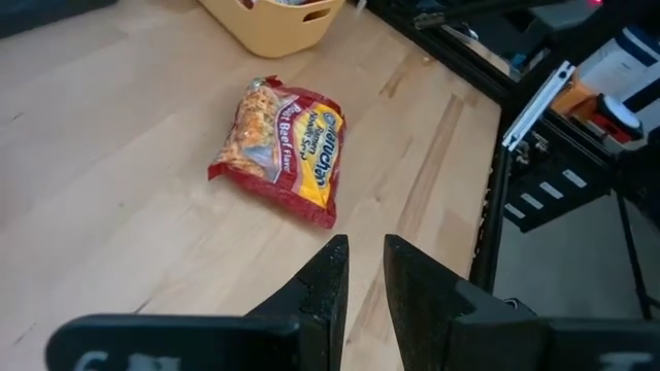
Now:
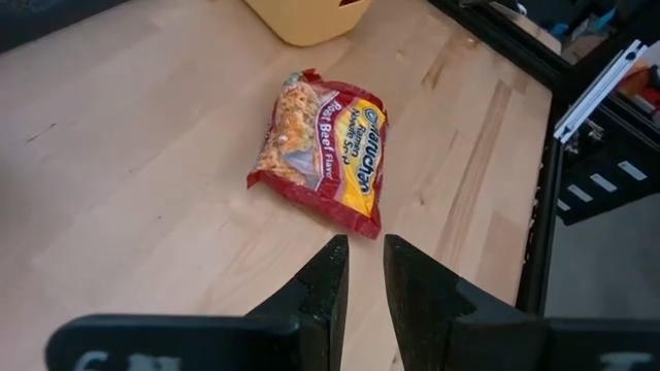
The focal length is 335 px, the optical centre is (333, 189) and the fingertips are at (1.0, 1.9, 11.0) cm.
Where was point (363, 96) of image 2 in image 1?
[322, 101]
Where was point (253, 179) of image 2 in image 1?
[214, 172]
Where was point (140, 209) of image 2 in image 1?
[101, 197]
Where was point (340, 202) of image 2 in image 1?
[297, 194]
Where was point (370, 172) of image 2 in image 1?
[327, 168]
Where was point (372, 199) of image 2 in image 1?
[328, 192]
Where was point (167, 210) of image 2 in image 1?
[128, 199]
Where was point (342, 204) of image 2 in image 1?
[299, 196]
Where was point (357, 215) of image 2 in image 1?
[313, 207]
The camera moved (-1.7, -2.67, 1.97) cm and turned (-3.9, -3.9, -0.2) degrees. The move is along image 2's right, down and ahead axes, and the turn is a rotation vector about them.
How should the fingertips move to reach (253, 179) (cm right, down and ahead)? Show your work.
Same point in image 1: (214, 172)
Lens distortion: small
Without the rotation = (214, 172) rotated by (3.9, 3.9, 0.2) degrees = (239, 149)
Shift in y = 149 - 179 = -30 px
Pixels from centre = 149 - 189 = -40 px
Depth = (focal length * move down - pixels from centre * move ahead) / shift = (335 * (-2.67) - (-40) * 1.97) / (-30) = (-894.45 - (-78.8)) / (-30) = -815.65 / (-30) = 27.2 cm
Right of the camera = (x - centre x) * depth / focal length = (253 - 333) * 27.2 / 335 = -6.5 cm
Down from the camera = (y - centre y) * depth / focal length = (179 - 189) * 27.2 / 335 = -0.8 cm
From the fingertips = (right, down, depth) - fingertips = (-6.5, -0.8, 27.2) - (1.0, 1.9, 11.0) = (-7.5, -2.7, 16.2) cm
Between the fingers? no
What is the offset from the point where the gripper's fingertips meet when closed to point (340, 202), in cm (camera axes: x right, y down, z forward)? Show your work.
Same point in image 1: (297, 194)
Lens distortion: small
Without the rotation = (297, 194) rotated by (3.9, 3.9, 0.2) degrees = (320, 171)
Shift in y = 171 - 202 = -31 px
Pixels from centre = 171 - 189 = -18 px
Depth = (focal length * move down - pixels from centre * move ahead) / shift = (335 * (-2.67) - (-18) * 1.97) / (-31) = (-894.45 - (-35.46)) / (-31) = -858.99 / (-31) = 27.7 cm
Right of the camera = (x - centre x) * depth / focal length = (340 - 333) * 27.7 / 335 = 0.6 cm
Down from the camera = (y - centre y) * depth / focal length = (202 - 189) * 27.7 / 335 = 1.1 cm
From the fingertips = (right, down, depth) - fingertips = (0.6, 1.1, 27.7) - (1.0, 1.9, 11.0) = (-0.4, -0.8, 16.7) cm
Between the fingers? no
